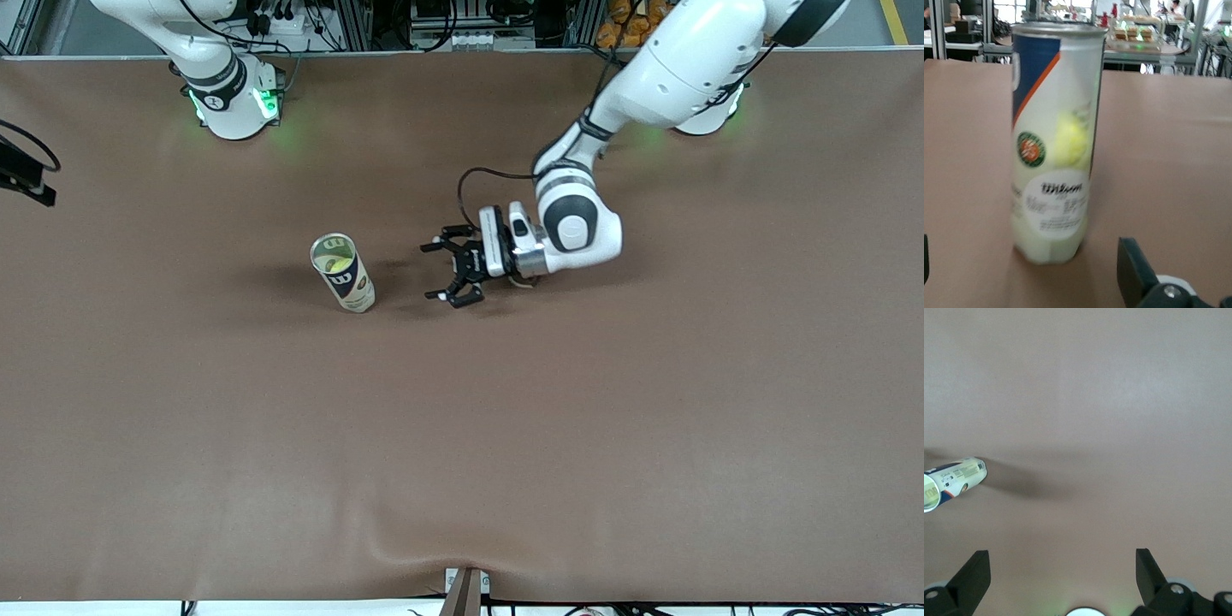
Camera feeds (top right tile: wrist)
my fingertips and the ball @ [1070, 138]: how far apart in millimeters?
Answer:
103
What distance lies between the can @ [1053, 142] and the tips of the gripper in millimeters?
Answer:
97
